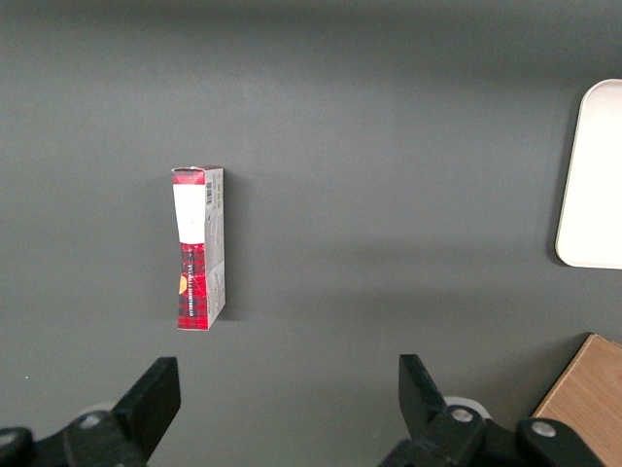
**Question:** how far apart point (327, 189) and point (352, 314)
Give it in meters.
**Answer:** Around 0.189 meters

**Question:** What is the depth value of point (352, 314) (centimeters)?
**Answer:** Around 56.1 centimeters

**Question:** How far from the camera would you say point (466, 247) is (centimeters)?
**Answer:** Around 54.1 centimeters

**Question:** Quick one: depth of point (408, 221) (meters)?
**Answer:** Around 0.532 meters

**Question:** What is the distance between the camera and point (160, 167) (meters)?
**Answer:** Around 0.512 meters

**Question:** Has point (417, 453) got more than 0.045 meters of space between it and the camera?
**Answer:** Yes

